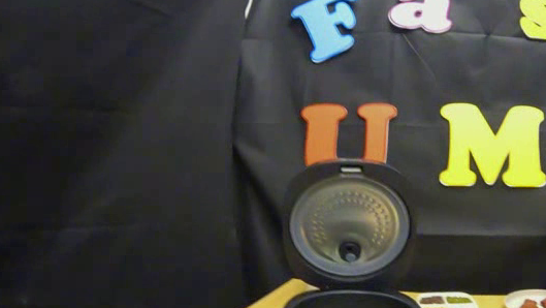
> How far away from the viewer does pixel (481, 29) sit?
33.8 in
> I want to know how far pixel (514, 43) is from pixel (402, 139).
20.8 in
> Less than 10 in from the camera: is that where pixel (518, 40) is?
nope
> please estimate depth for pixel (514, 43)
31.2 in
